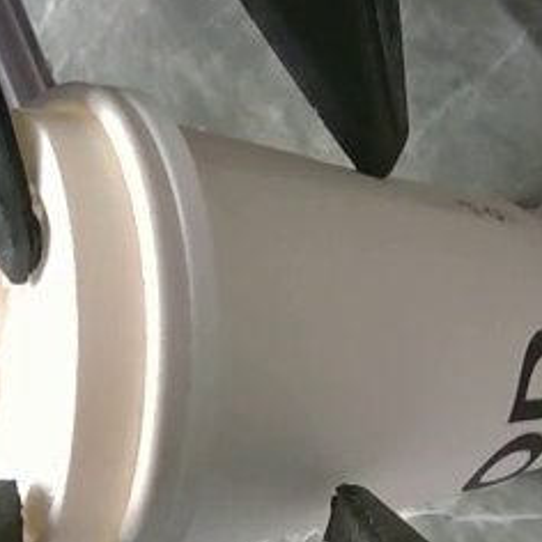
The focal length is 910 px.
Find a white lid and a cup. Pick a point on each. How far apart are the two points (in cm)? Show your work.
White lid: at (60, 384), depth: about 12.9 cm
Cup: at (253, 327), depth: about 13.0 cm
Offset in the image plane: about 2.9 cm
Depth offset = 13.0 - 12.9 = 0.1 cm
Distance = sqrt(offset in the image plane^2 + depth offset^2) = sqrt(2.9^2 + 0.1^2) = 2.9 cm
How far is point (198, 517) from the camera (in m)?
0.134
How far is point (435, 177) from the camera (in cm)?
22.9
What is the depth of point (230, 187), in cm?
13.5
